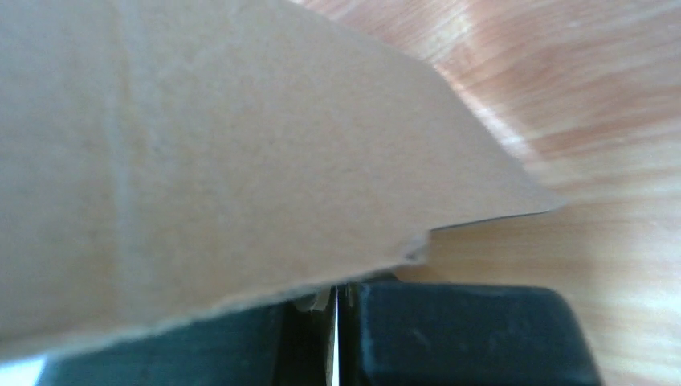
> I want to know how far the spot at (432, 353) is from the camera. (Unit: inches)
1.2 in.
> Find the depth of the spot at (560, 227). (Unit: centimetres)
9.7 cm.
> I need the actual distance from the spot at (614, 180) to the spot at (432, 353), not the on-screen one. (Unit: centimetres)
8.6 cm.
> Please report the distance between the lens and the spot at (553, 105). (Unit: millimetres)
94 mm.
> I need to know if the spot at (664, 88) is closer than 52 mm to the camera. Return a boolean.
False
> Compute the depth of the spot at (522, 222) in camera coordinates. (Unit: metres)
0.104 m.
